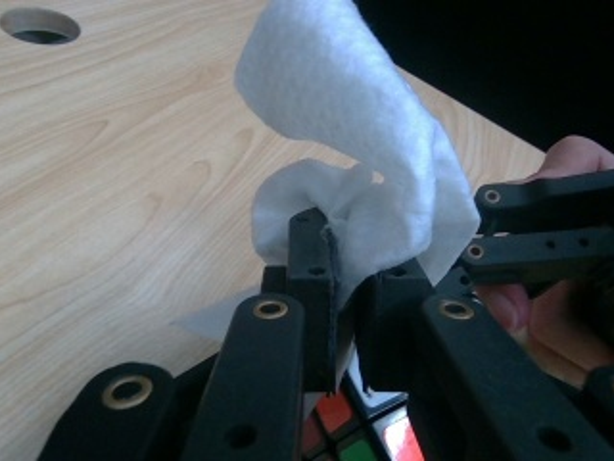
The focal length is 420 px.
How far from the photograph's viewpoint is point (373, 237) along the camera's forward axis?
89 mm

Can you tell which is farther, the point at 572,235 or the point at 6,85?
the point at 6,85

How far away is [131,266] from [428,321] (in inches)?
6.45

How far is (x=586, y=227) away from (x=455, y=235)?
7.9 centimetres

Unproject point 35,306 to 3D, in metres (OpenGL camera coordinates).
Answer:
(-0.113, -0.032, -0.170)

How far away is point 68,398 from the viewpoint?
15.3cm

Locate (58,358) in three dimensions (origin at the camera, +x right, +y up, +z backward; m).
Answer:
(-0.097, -0.050, -0.160)

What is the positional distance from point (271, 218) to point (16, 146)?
18.4cm

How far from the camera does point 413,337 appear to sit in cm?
7.8

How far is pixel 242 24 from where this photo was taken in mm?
388

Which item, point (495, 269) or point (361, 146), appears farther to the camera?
point (495, 269)

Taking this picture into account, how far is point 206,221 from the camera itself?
227 millimetres

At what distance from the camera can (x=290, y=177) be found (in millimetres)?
106

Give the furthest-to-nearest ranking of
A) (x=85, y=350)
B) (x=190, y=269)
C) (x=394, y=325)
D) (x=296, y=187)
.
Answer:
(x=190, y=269)
(x=85, y=350)
(x=296, y=187)
(x=394, y=325)

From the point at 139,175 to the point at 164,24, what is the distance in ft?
0.597

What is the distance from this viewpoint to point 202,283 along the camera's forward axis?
0.202 meters

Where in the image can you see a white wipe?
(354,152)

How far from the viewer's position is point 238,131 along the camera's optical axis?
0.286 metres
